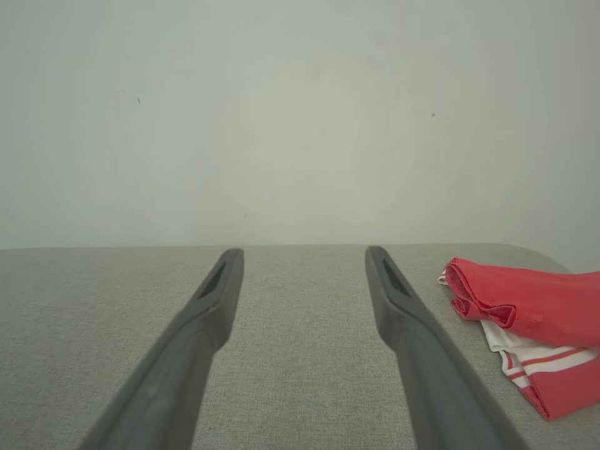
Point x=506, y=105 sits 47 cm from the camera.
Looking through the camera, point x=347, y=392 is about 23 cm away.
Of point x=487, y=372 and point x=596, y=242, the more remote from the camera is point x=596, y=242.
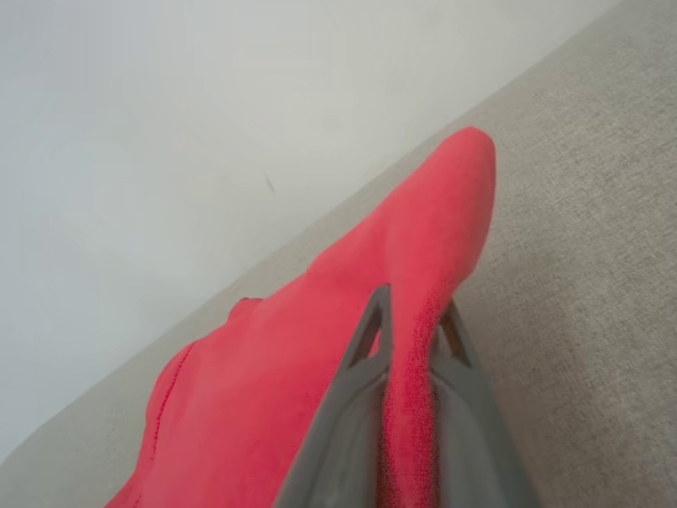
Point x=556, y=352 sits 14 cm from the camera.
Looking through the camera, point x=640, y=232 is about 14 cm away.
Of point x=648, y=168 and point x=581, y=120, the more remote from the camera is point x=581, y=120.
